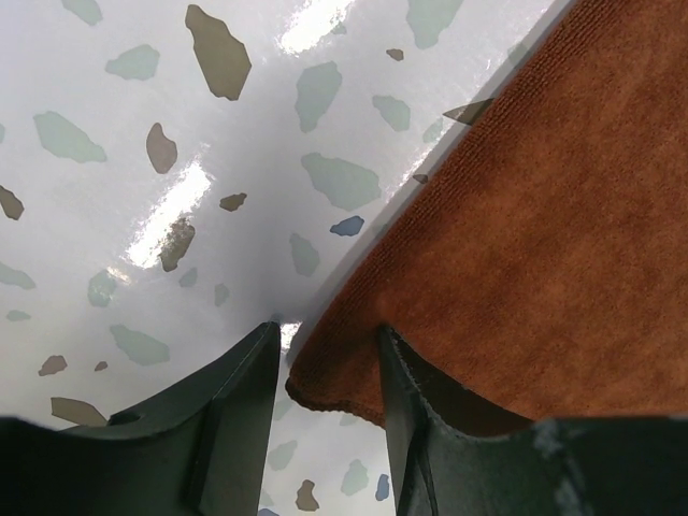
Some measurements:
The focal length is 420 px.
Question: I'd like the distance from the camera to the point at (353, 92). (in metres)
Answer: Maybe 0.125 metres.

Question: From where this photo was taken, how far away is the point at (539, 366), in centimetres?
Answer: I'd say 16.2 centimetres.

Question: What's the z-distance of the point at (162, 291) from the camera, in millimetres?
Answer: About 141 millimetres.

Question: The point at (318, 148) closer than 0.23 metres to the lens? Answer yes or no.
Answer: Yes.

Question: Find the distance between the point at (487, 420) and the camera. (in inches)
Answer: 2.7 inches from the camera.

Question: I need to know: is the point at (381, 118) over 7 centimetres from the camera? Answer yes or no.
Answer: Yes.

